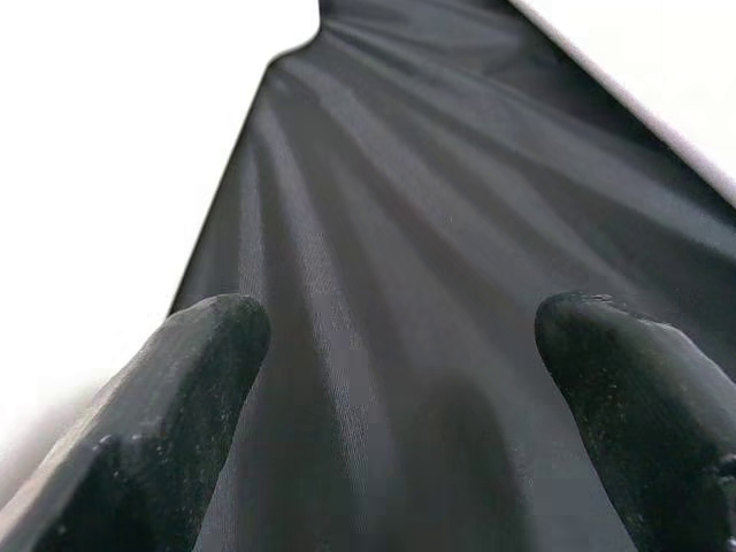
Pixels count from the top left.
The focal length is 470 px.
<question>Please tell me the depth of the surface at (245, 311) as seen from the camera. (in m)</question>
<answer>0.090m or so.</answer>
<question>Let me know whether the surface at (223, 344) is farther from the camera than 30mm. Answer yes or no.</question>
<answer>Yes.</answer>
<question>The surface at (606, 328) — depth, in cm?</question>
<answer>Looks like 7.6cm.</answer>
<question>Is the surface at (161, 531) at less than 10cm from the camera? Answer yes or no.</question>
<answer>Yes.</answer>
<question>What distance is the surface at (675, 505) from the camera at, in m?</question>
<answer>The camera is 0.062m from the surface at (675, 505).</answer>
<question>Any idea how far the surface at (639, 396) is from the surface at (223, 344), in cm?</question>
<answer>Roughly 6.4cm.</answer>
